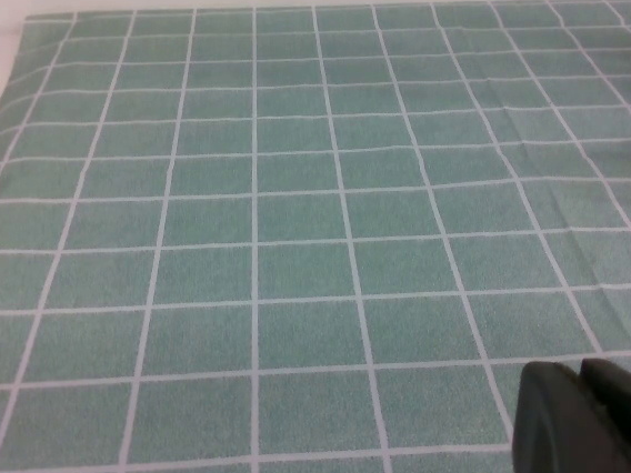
[request] What's the depth to the surface at x=112, y=385 (millimeters)? Format: JSON
[reply] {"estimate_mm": 274}
[request] which is nearer, the surface at x=232, y=219 or the surface at x=71, y=313
Format: JSON
[reply] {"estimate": "surface at x=71, y=313"}
[request] How far are the surface at x=212, y=80 and the surface at x=112, y=385 from each other (millimeters)? Format: JSON
[reply] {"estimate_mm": 263}
[request] please estimate depth for the surface at x=212, y=80
In millimeters, please. Format: JSON
[reply] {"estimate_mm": 475}
[request] Measure the straight-line distance from the surface at x=360, y=339 to the surface at x=71, y=313. In millimeters, please. Format: JSON
[reply] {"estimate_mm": 130}
[request] depth from camera for the surface at x=236, y=223
In millimeters, please. Format: JSON
[reply] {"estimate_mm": 354}
